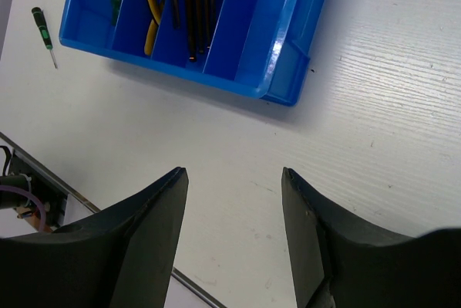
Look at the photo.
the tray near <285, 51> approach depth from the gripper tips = 146 mm.
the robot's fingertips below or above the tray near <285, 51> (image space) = Below.
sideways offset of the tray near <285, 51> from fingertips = 39 mm right.
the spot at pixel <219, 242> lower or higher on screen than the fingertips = Lower.
